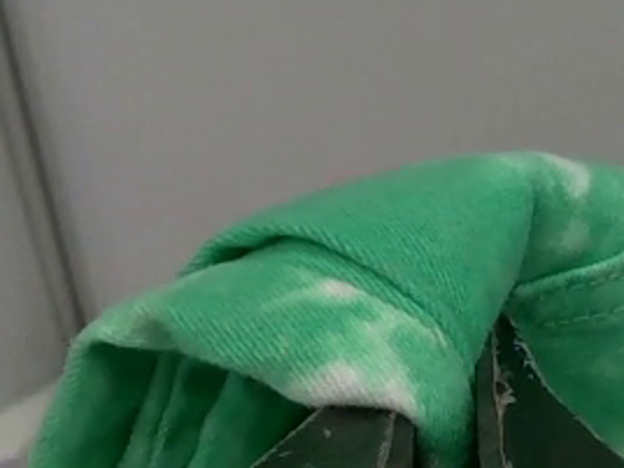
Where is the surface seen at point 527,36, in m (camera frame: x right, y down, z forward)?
(0.095, -0.088, 0.394)

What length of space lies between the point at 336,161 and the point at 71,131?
0.331m

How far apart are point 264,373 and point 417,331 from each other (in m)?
0.018

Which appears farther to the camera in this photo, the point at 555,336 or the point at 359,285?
the point at 555,336

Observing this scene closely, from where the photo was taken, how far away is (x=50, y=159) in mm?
845

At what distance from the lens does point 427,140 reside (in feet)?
1.532

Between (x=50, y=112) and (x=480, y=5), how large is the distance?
0.491m

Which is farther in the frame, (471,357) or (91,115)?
(91,115)

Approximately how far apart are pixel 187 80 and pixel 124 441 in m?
0.509

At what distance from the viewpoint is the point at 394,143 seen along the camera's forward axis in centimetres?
48.8

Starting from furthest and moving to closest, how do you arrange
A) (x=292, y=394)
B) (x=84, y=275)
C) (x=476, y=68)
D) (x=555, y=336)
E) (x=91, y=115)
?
(x=84, y=275), (x=91, y=115), (x=476, y=68), (x=555, y=336), (x=292, y=394)

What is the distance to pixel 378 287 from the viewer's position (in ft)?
0.359

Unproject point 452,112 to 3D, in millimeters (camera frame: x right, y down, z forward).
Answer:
(70, -60, 446)

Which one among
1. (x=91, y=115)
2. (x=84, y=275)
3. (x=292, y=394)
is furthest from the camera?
(x=84, y=275)

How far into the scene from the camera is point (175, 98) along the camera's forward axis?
64.3 cm

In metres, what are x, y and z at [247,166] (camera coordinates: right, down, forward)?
(-0.040, -0.044, 0.609)

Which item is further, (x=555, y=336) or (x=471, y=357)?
(x=555, y=336)

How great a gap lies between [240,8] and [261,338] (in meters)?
0.466

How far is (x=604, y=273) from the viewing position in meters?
0.155

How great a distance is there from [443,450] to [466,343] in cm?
2.2

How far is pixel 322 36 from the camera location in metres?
0.499

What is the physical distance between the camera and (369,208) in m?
0.118

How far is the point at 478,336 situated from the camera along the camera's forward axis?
11.4 cm
